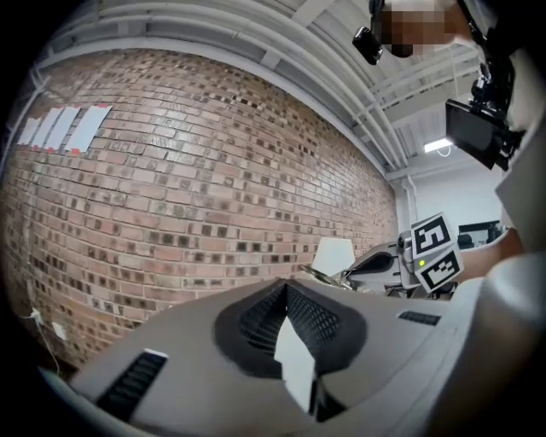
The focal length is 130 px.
The surface at [385, 209] from the surface at [281, 137], distance? No need to be exact. Answer in a sentence.
The segment joining the surface at [385, 209] and the surface at [281, 137] has a length of 2058 millimetres.
How far away does the surface at [255, 280] sit from the point where this was shot? No need to be exact. Answer in a sentence.
The distance between the lens and the surface at [255, 280] is 595 millimetres.
Taking depth into account, what's the distance between the surface at [184, 184] and the surface at [255, 280]? No need to be exact. Answer in a sentence.
The distance from the surface at [184, 184] to the surface at [255, 280] is 555 millimetres.
Depth estimate for the surface at [385, 209], please. No need to be exact. Answer in a sentence.
The camera sees the surface at [385, 209] at a depth of 1762 millimetres.
